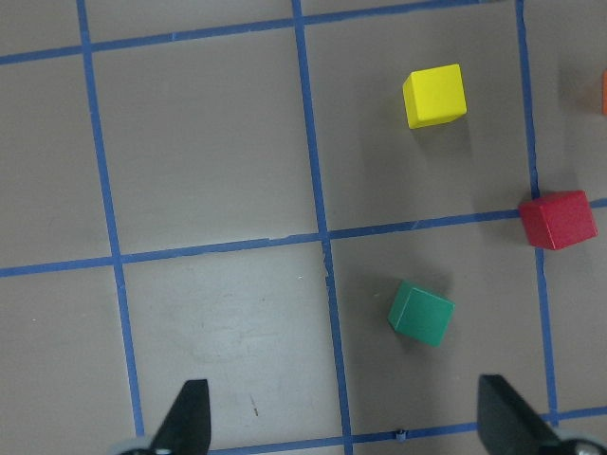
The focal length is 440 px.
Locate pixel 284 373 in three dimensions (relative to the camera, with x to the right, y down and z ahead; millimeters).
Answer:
(-25, 166, 508)

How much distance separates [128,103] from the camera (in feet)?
1.615

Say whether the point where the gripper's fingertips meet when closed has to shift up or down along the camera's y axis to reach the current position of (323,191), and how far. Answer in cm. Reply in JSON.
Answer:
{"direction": "up", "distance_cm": 10.1}

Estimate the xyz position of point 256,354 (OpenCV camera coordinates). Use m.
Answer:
(-0.057, 0.144, 0.507)

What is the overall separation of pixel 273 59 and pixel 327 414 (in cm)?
40.9

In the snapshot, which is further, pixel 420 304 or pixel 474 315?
pixel 474 315

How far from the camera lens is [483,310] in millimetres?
502

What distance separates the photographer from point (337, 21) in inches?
19.10

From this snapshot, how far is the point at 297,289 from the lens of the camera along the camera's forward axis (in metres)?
0.503

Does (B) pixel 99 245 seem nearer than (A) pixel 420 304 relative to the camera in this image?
No

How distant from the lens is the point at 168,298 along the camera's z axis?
0.505m

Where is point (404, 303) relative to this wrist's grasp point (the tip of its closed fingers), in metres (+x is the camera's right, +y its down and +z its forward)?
(0.089, 0.020, 0.295)

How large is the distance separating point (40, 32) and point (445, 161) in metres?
0.475

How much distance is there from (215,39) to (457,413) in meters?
0.506

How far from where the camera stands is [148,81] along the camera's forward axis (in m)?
0.491

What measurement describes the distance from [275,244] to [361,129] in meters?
0.161

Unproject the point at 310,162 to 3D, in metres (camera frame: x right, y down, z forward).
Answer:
(0.005, -0.075, 0.494)

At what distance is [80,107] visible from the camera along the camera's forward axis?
493mm

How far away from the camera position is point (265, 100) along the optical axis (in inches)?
19.32

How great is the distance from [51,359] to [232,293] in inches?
8.90

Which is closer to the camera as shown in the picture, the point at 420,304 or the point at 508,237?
the point at 420,304

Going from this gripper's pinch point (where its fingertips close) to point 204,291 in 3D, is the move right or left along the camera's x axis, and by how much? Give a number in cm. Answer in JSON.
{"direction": "left", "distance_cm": 12.9}

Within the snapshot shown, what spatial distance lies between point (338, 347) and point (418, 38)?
1.176 ft

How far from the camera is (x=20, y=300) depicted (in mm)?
506

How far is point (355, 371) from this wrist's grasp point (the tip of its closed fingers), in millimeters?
366
